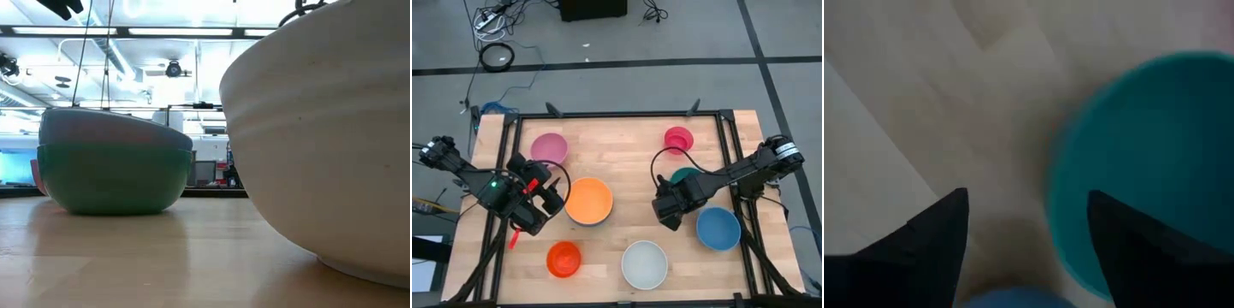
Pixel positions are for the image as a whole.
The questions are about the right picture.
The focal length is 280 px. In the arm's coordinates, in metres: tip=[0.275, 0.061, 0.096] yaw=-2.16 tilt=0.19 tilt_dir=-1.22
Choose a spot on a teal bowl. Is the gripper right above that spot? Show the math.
Teal bowl: pixel (1160, 154)
Where the gripper would land: (998, 151)
Gap right in the image ≈ 0.125 m
Gap up in the image ≈ -0.003 m
Image right, in the arm's axes = (cos(yaw), sin(yaw)) = (cos(-2.16), sin(-2.16)) = (-0.556, -0.831)
Image up, in the arm's axes = (-sin(yaw), cos(yaw)) = (0.831, -0.556)
Move = gap right * image right + gap up * image up = 0.125 * (-0.556, -0.831) + (-0.003) * (0.831, -0.556) = (-0.072, -0.102) m
New position = tip + move = (0.275, 0.061) + (-0.072, -0.102) = (0.203, -0.041) m
Length of the move = sqrt((-0.072)^2 + (-0.102)^2) = 0.125 m
Lined up (within 0.02 m)? 0.125 >= 0.02, so no
